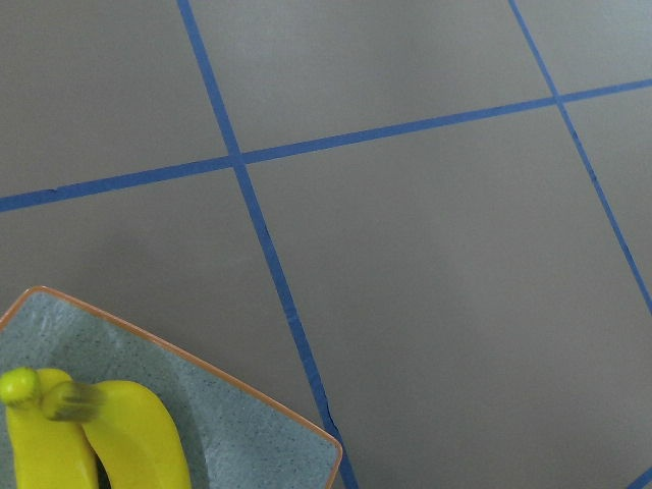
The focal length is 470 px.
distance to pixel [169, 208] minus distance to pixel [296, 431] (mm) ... 67
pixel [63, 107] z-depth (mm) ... 350
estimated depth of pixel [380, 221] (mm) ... 427
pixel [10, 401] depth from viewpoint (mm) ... 215
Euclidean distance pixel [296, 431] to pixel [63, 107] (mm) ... 286
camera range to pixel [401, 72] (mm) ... 483
